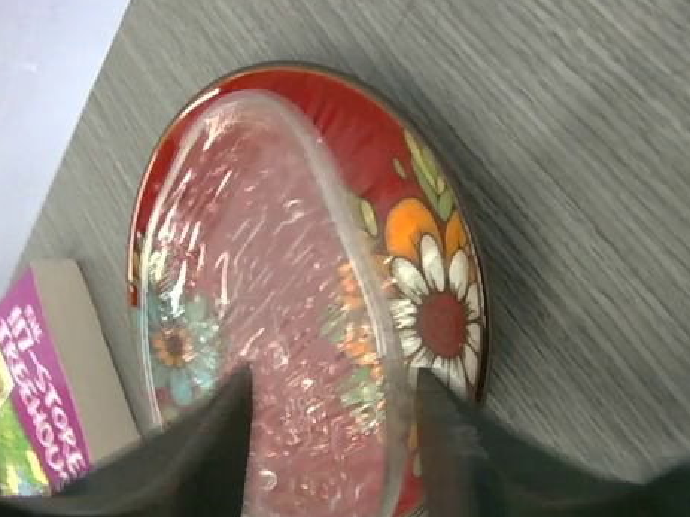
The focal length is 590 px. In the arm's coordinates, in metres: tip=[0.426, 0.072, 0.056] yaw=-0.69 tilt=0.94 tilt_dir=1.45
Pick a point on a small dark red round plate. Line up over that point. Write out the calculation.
Small dark red round plate: pixel (429, 297)
Going straight down, the gripper lands at: (395, 359)
Error right in the picture ≈ 0.009 m
Error up in the picture ≈ 0.019 m
Picture right, in the arm's axes = (cos(yaw), sin(yaw)) = (cos(-0.69), sin(-0.69)) = (0.771, -0.637)
Picture up, in the arm's axes = (-sin(yaw), cos(yaw)) = (0.637, 0.771)
Move = error right * picture right + error up * picture up = 0.009 * (0.771, -0.637) + 0.019 * (0.637, 0.771) = (0.019, 0.009) m
Target = tip + move = (0.426, 0.072) + (0.019, 0.009) = (0.445, 0.081) m
Distance to move = sqrt(0.019^2 + 0.009^2) = 0.021 m
Lined up already (within 0.02 m)? 0.021 >= 0.02, so no
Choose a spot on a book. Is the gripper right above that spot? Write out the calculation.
Book: pixel (32, 371)
Going straight down, the gripper lands at: (395, 359)
Error right in the picture ≈ -0.211 m
Error up in the picture ≈ -0.033 m
Picture right, in the arm's axes = (cos(yaw), sin(yaw)) = (cos(-0.69), sin(-0.69)) = (0.771, -0.637)
Picture up, in the arm's axes = (-sin(yaw), cos(yaw)) = (0.637, 0.771)
Move = error right * picture right + error up * picture up = -0.211 * (0.771, -0.637) + (-0.033) * (0.637, 0.771) = (-0.184, 0.109) m
Target = tip + move = (0.426, 0.072) + (-0.184, 0.109) = (0.242, 0.181) m
Distance to move = sqrt((-0.184)^2 + 0.109^2) = 0.214 m
Lined up (within 0.02 m)? 0.214 >= 0.02, so no
